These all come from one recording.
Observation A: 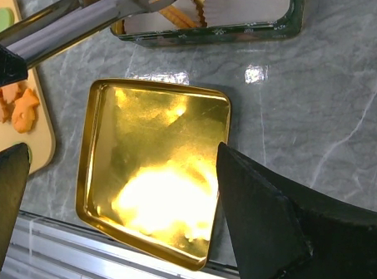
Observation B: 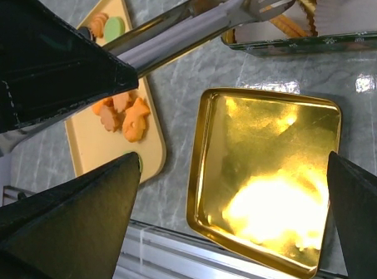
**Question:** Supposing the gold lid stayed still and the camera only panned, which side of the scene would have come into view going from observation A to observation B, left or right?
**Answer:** left

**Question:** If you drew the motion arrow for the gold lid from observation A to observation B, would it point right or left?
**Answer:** right

